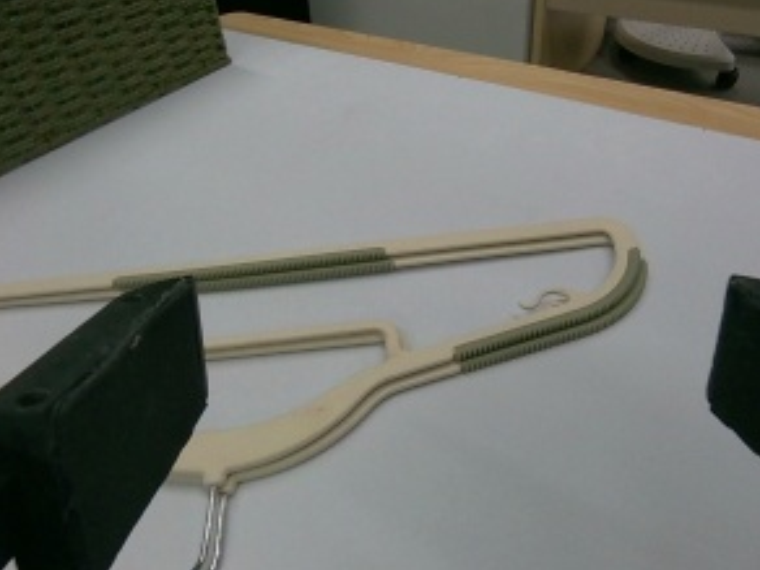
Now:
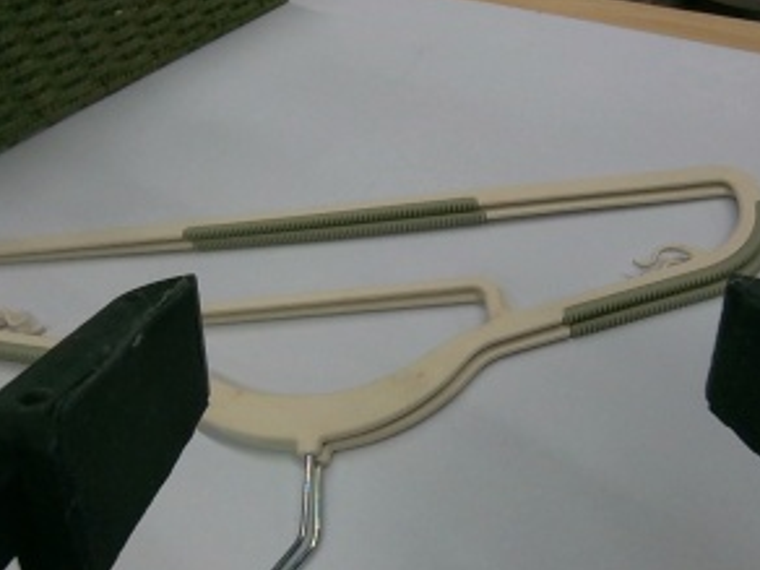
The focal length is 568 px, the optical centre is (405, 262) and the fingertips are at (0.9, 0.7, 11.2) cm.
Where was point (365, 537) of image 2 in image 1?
[261, 560]
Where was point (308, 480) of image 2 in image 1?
[212, 509]
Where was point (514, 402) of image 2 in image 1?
[405, 432]
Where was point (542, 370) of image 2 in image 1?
[435, 403]
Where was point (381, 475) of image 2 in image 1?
[283, 501]
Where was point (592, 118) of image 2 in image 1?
[496, 174]
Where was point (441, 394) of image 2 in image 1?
[340, 426]
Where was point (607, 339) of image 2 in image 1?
[495, 374]
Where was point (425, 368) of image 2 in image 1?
[326, 403]
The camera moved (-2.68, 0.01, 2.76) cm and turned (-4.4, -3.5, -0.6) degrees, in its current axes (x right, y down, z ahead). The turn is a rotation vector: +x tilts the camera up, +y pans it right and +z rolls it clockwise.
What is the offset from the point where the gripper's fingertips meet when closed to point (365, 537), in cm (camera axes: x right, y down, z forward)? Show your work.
In image 1: (261, 560)
Lens distortion: small
With the camera's turn undone = (261, 560) rotated by (4.4, 3.5, 0.6) degrees = (299, 502)
Parallax in x = 299 - 365 = -66 px
Pixels from centre = 299 - 405 = -106 px
Depth = (focal length * move right - pixels from centre * move ahead) / parallax = (568 * (-2.68) - (-106) * 2.76) / (-66) = (-1522.24 - (-292.56)) / (-66) = -1229.68 / (-66) = 18.6 cm
Right of the camera = (x - centre x) * depth / focal length = (365 - 405) * 18.6 / 568 = -1.3 cm
Down from the camera = (y - centre y) * depth / focal length = (537 - 262) * 18.6 / 568 = 9.0 cm
From the fingertips = (right, down, depth) - fingertips = (-1.3, 9.0, 18.6) - (0.9, 0.7, 11.2) = (-2.2, 8.3, 7.4) cm
Would the fingertips close on that exact spot? no
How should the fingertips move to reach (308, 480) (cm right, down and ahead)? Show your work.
In image 1: (212, 509)
Lens distortion: small
With the camera's turn undone = (212, 509) rotated by (4.4, 3.5, 0.6) degrees = (253, 453)
Parallax in x = 253 - 308 = -55 px
Pixels from centre = 253 - 405 = -152 px
Depth = (focal length * move right - pixels from centre * move ahead) / parallax = (568 * (-2.68) - (-152) * 2.76) / (-55) = (-1522.24 - (-419.52)) / (-55) = -1102.72 / (-55) = 20.0 cm
Right of the camera = (x - centre x) * depth / focal length = (308 - 405) * 20.0 / 568 = -3.4 cm
Down from the camera = (y - centre y) * depth / focal length = (480 - 262) * 20.0 / 568 = 7.7 cm
From the fingertips = (right, down, depth) - fingertips = (-3.4, 7.7, 20.0) - (0.9, 0.7, 11.2) = (-4.3, 7.0, 8.8) cm
Would the fingertips close on that exact spot? no
